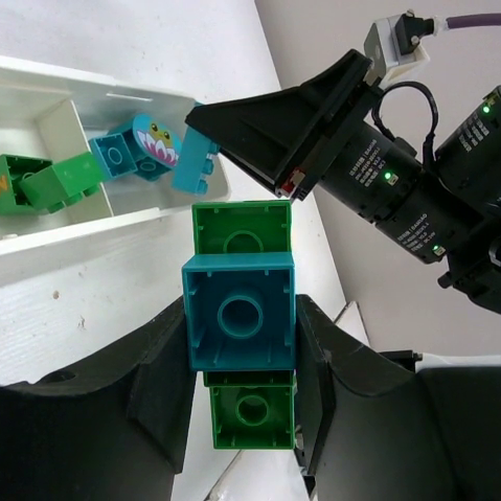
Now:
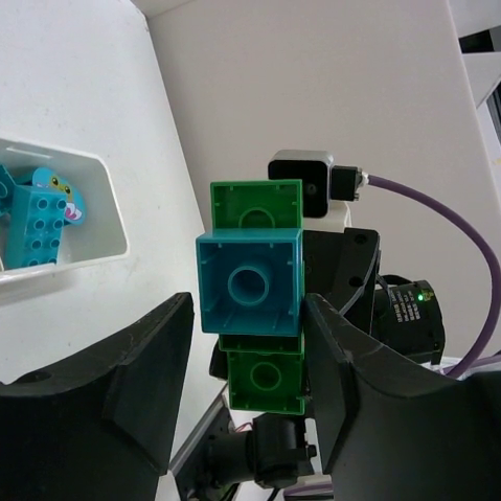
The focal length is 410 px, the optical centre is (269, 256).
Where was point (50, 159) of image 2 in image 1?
[148, 102]
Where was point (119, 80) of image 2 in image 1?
[211, 13]
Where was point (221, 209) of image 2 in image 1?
moved
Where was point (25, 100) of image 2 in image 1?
[122, 45]
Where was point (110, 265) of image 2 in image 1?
hidden
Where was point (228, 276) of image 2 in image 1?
moved
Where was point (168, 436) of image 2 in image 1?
on the gripper
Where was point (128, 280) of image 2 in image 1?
hidden
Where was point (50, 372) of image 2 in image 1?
on the gripper
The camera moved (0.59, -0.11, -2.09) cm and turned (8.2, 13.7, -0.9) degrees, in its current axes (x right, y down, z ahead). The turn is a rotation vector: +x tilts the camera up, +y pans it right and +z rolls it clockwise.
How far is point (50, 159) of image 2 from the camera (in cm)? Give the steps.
In image 1: (148, 102)
Lens distortion: small
Without the rotation = (148, 102) rotated by (-8.2, -13.7, 0.9) degrees = (42, 151)
Shift in x = 42 - 50 = -8 px, too small to triangulate
Depth ≈ 33.1 cm
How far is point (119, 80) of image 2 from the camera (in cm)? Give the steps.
In image 1: (211, 13)
Lens distortion: small
Without the rotation = (211, 13) rotated by (-8.2, -13.7, 0.9) degrees = (117, 73)
Shift in y = 73 - 80 = -7 px, too small to triangulate
Depth ≈ 59.7 cm
